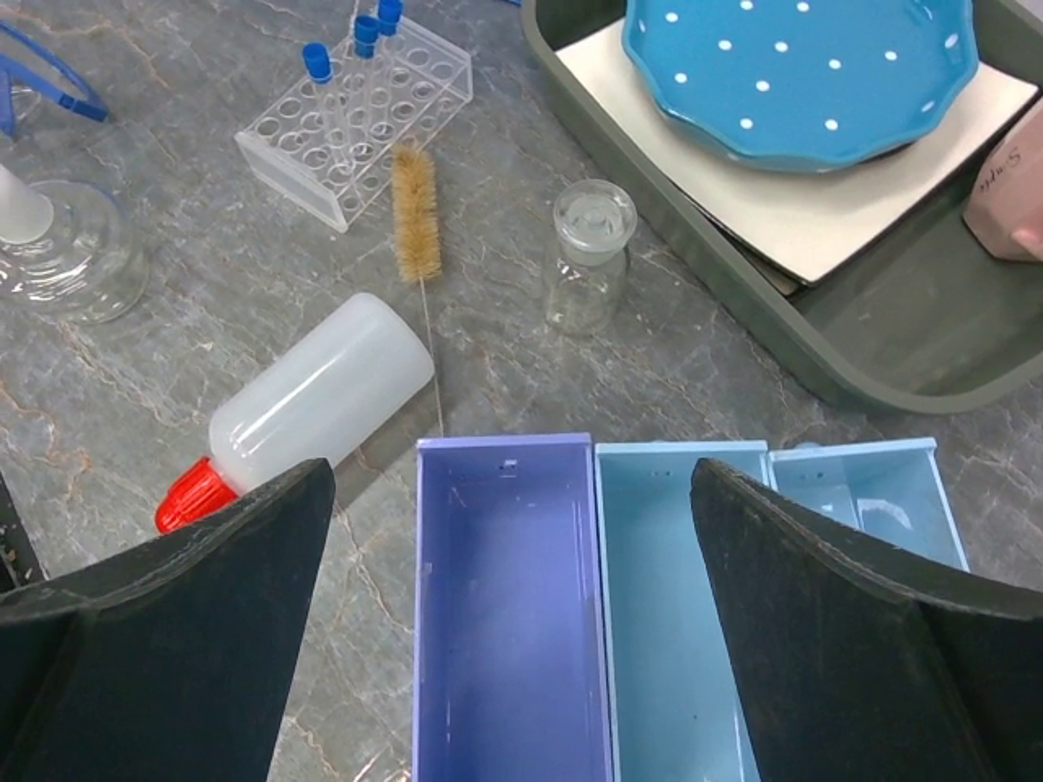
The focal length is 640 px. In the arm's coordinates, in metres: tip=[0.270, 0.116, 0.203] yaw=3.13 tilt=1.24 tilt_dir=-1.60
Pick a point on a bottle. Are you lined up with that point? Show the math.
Bottle: at (346, 378)
Spot straight below the gripper: (501, 567)
Error right in the picture ≈ -0.075 m
Error up in the picture ≈ 0.082 m
Picture right, in the arm's axes = (cos(yaw), sin(yaw)) = (cos(3.13), sin(3.13)) = (-1.000, 0.012)
Picture up, in the arm's axes = (-sin(yaw), cos(yaw)) = (-0.012, -1.000)
Move = error right × picture right + error up × picture up = -0.075 × (-1.000, 0.012) + 0.082 × (-0.012, -1.000) = (0.074, -0.083) m
Target = tip + move = (0.270, 0.116) + (0.074, -0.083) = (0.344, 0.033) m
Length of the move = √(0.074² + (-0.083)²) = 0.111 m
Lined up (within 0.02 m)? 0.111 ≥ 0.02, so no
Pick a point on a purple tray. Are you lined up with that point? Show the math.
Purple tray: at (509, 693)
Spot straight below the gripper: (501, 567)
Error right in the picture ≈ 0.004 m
Error up in the picture ≈ -0.058 m
Picture right, in the arm's axes = (cos(yaw), sin(yaw)) = (cos(3.13), sin(3.13)) = (-1.000, 0.012)
Picture up, in the arm's axes = (-sin(yaw), cos(yaw)) = (-0.012, -1.000)
Move = error right × picture right + error up × picture up = 0.004 × (-1.000, 0.012) + (-0.058) × (-0.012, -1.000) = (-0.003, 0.058) m
Target = tip + move = (0.270, 0.116) + (-0.003, 0.058) = (0.267, 0.174) m
Length of the move = √((-0.003)² + 0.058²) = 0.058 m
Lined up (within 0.02 m)? 0.058 ≥ 0.02, so no
